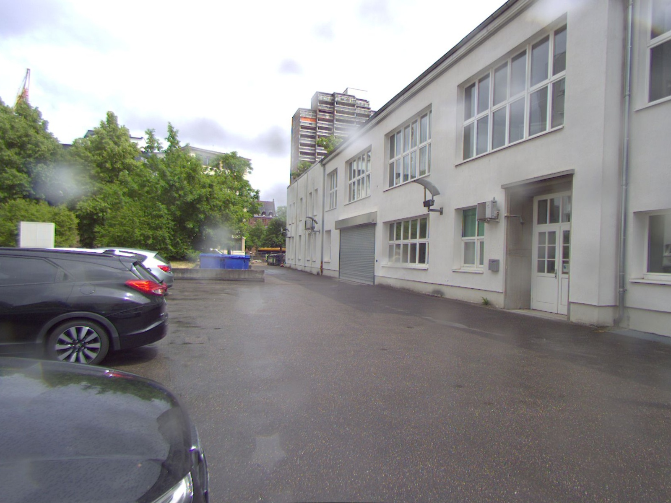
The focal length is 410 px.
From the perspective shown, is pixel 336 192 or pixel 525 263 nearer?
pixel 525 263

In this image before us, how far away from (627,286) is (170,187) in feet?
80.7

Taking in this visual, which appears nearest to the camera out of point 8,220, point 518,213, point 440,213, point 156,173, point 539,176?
point 539,176

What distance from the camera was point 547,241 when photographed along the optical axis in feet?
38.0

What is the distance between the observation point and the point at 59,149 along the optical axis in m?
38.8

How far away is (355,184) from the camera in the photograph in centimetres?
2586

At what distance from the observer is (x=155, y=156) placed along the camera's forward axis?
28.7 metres

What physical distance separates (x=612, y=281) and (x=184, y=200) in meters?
23.7

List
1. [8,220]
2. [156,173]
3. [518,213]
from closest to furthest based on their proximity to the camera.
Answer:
[518,213] < [8,220] < [156,173]

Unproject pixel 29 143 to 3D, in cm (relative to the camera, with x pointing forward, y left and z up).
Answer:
(3476, 2554, 864)

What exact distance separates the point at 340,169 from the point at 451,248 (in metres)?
14.6

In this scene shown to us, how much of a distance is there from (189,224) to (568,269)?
22.7 meters

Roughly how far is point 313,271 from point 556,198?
2289 cm

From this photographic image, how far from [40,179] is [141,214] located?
54.6ft

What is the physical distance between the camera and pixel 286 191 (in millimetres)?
47198

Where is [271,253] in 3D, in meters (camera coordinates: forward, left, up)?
(52.19, 8.13, -0.21)

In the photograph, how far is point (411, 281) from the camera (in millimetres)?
17670

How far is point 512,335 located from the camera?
39.8 feet

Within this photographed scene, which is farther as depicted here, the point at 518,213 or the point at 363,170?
the point at 363,170

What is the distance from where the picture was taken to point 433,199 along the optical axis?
52.5 ft

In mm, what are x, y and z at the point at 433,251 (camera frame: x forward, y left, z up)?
(15889, -3798, 2)

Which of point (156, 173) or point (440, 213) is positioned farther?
point (156, 173)

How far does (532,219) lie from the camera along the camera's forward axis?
40.0 feet
